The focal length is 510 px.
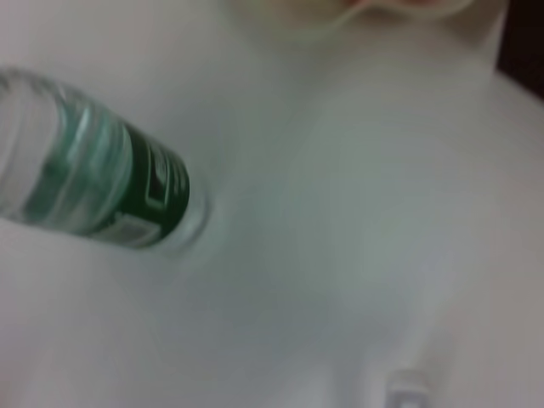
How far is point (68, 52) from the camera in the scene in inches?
14.02

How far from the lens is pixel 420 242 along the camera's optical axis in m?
0.26

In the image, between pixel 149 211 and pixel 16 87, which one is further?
pixel 149 211

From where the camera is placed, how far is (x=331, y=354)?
0.859ft

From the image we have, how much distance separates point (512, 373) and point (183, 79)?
24.3 cm

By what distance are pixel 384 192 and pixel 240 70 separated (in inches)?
4.56

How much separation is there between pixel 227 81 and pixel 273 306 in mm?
137

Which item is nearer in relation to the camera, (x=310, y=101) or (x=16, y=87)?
(x=16, y=87)

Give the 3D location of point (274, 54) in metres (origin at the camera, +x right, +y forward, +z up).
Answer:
(-0.002, 0.305, 0.089)

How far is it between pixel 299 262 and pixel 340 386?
0.214ft

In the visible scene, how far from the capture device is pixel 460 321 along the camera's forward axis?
0.25 metres

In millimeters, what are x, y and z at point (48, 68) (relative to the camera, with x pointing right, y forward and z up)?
(-158, 359, 94)

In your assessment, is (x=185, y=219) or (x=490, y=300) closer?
(x=490, y=300)

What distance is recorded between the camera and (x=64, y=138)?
0.19m

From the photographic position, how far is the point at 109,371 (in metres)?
0.30

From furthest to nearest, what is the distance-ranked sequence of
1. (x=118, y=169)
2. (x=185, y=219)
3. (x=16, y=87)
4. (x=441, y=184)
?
(x=185, y=219) → (x=441, y=184) → (x=118, y=169) → (x=16, y=87)

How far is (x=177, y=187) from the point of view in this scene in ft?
0.85

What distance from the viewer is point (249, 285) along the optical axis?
0.928 ft

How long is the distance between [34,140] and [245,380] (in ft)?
0.53

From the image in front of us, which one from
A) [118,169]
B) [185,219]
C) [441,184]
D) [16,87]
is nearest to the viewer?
[16,87]

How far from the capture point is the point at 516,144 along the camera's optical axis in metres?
0.25

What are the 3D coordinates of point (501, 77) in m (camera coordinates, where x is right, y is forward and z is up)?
(0.113, 0.262, 0.064)

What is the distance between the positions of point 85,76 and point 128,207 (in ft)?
0.52
